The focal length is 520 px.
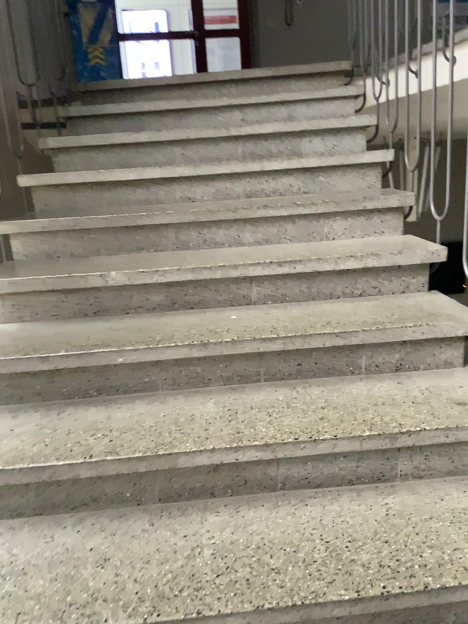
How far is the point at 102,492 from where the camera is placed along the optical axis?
1.27 meters

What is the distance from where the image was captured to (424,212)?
6.25 feet

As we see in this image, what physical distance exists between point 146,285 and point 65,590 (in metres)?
0.96

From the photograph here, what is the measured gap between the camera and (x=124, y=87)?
2.97 meters

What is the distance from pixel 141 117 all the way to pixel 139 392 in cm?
181

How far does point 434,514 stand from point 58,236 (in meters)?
1.65

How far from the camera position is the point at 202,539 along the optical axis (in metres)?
1.16

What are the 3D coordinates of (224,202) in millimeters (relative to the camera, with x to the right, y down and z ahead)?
(-35, -414, 2084)

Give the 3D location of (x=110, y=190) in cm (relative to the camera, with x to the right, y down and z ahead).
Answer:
(-55, -51, 229)

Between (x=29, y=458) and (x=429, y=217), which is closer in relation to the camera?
(x=29, y=458)

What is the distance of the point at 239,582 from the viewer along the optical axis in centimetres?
103

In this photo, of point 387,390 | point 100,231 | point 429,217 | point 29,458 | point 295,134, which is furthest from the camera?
point 295,134

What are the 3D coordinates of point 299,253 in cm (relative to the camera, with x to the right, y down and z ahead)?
(23, -17, 175)

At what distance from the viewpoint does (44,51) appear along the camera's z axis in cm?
277

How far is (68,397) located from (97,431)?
225 mm

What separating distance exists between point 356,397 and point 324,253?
1.75ft

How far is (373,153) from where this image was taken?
2.29 meters

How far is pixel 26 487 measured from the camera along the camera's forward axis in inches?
48.9

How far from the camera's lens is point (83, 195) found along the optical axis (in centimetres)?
230

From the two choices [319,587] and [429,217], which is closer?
[319,587]

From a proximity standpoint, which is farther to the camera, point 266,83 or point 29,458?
point 266,83

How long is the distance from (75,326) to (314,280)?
0.80 meters

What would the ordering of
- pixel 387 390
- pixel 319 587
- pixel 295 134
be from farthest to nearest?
pixel 295 134, pixel 387 390, pixel 319 587
